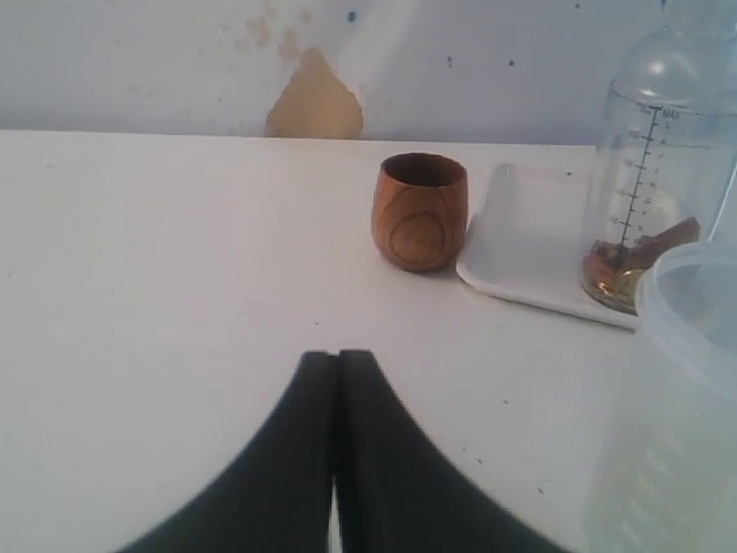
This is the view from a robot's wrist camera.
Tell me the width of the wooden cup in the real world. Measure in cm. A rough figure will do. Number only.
6
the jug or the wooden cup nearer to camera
jug
